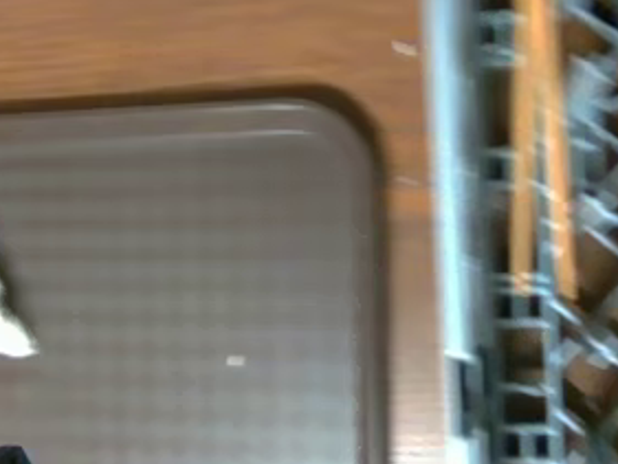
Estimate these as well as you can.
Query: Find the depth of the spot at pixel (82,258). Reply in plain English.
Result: It's roughly 42.1 centimeters from the lens.
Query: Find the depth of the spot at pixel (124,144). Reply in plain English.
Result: It's roughly 41.5 centimeters from the lens.
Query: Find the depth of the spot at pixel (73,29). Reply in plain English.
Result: It's roughly 42.9 centimeters from the lens.
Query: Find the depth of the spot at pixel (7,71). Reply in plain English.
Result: It's roughly 44.0 centimeters from the lens.
